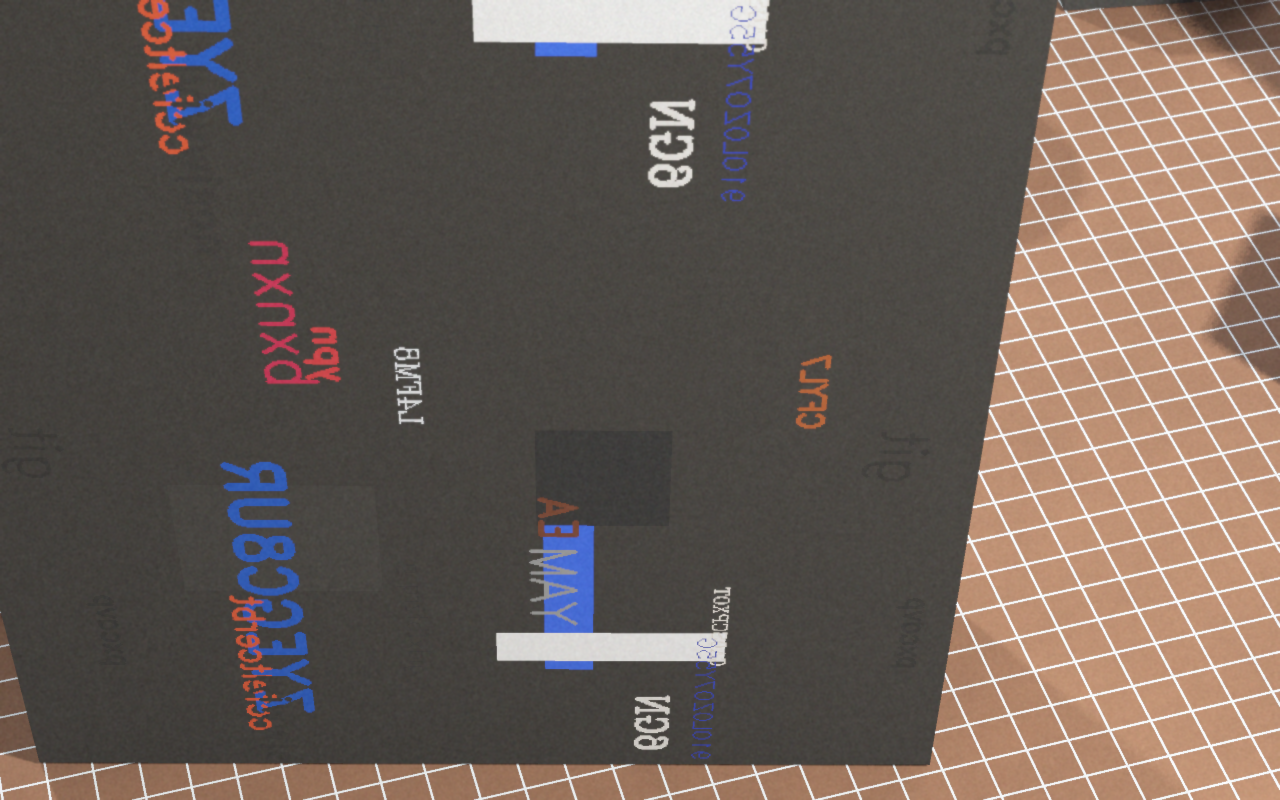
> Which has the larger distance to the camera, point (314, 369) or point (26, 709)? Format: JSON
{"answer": "point (26, 709)"}
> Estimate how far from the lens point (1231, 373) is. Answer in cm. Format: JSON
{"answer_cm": 71.2}
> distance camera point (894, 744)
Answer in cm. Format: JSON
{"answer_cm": 61.5}
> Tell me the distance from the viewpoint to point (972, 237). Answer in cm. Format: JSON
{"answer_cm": 49.6}
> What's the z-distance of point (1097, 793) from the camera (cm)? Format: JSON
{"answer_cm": 61.8}
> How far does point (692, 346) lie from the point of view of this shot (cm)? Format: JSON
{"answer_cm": 51.7}
